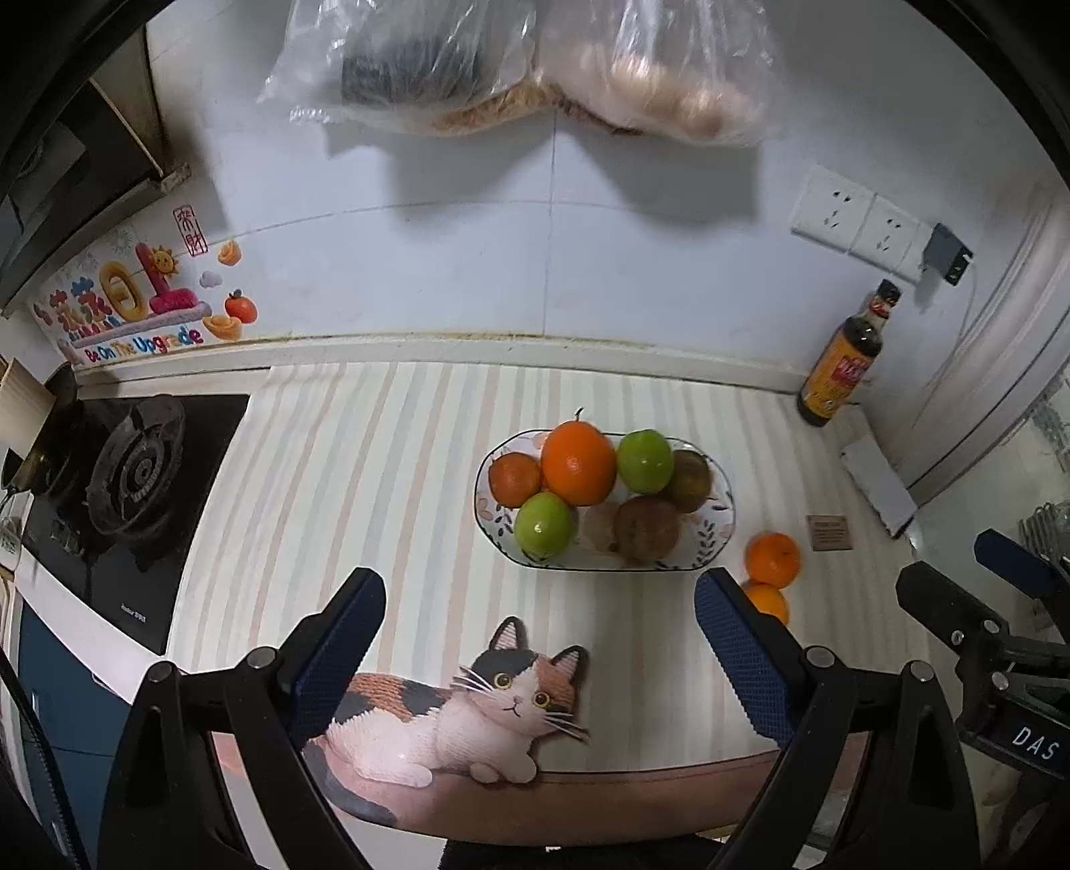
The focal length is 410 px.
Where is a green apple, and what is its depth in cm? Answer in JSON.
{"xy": [644, 454], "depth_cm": 36.6}
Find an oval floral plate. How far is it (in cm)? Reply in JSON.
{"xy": [707, 530], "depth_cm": 41.0}
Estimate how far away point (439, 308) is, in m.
0.481
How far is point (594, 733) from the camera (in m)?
0.309
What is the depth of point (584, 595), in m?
0.384
